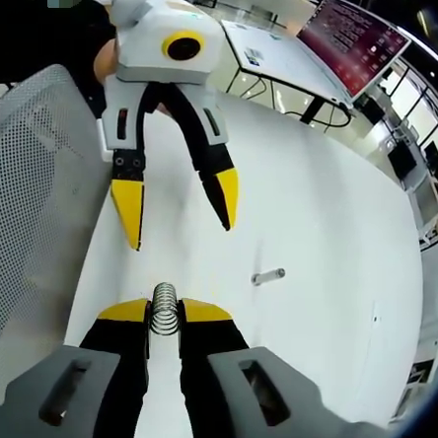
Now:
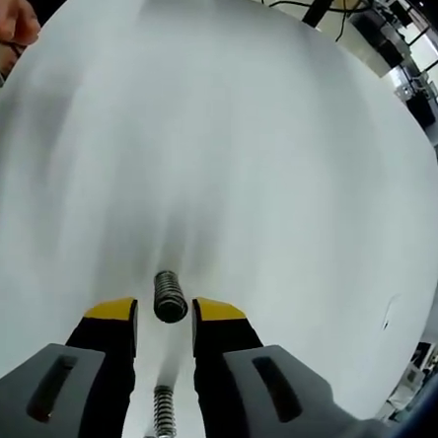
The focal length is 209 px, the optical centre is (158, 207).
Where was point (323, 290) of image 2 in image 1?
[325, 287]
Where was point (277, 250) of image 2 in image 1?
[300, 264]
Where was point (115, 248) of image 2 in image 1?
[232, 263]
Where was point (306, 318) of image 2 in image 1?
[319, 302]
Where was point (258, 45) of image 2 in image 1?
[283, 152]
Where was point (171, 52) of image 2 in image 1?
[243, 158]
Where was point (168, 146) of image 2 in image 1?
[250, 214]
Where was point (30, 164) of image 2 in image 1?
[175, 214]
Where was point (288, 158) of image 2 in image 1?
[300, 219]
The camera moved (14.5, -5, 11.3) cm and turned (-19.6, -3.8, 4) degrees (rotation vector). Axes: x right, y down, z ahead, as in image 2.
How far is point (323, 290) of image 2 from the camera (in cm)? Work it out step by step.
Same point in image 1: (325, 287)
Lens distortion: too large to triangulate
Depth ≈ 13.6 cm
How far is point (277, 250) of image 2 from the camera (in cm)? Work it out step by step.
Same point in image 1: (300, 264)
Lens distortion: too large to triangulate
Depth ≈ 14.1 cm
